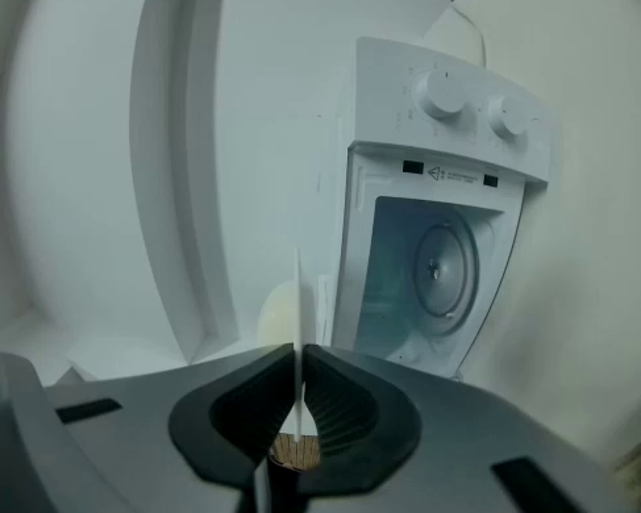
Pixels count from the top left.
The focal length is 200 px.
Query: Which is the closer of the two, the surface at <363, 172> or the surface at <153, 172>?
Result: the surface at <363, 172>
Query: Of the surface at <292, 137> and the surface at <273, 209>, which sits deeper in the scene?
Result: the surface at <273, 209>
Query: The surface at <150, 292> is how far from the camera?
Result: ~0.465 m
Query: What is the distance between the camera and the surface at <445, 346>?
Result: ~0.307 m
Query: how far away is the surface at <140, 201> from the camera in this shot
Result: ~0.377 m
